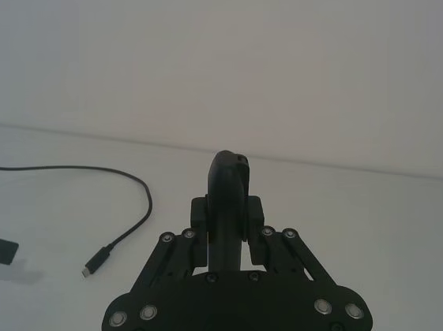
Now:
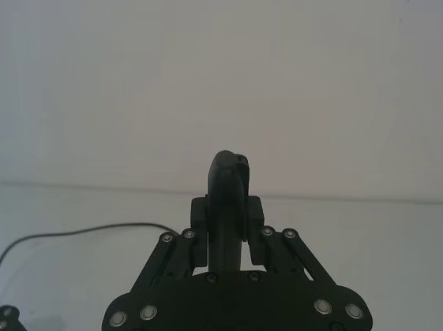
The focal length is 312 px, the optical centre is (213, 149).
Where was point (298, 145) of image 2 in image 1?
[274, 101]
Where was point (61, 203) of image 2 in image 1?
[8, 138]
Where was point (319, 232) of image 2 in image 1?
[287, 187]
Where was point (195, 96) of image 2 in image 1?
[173, 34]
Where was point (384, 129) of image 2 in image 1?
[361, 93]
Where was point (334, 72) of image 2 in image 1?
[323, 26]
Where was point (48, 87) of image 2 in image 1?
[1, 1]
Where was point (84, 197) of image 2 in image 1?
[35, 134]
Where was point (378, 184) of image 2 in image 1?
[346, 150]
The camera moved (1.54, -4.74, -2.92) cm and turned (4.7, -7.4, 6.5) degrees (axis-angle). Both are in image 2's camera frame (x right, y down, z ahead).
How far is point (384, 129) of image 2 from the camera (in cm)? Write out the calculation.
Match in image 1: (361, 93)
Lens distortion: small
Corrected for the turn = (361, 93) rotated by (-4.7, 7.4, -6.5) degrees = (405, 96)
Shift in y = 96 − 129 = -33 px
Pixels from centre = 96 − 149 = -53 px
Depth = (focal length × move down − pixels from centre × move ahead) ÷ shift = (312 × (-4.74) − (-53) × (-2.92)) ÷ (-33) = (-1478.88 − 154.76) ÷ (-33) = -1633.64 ÷ (-33) = 49.5 cm
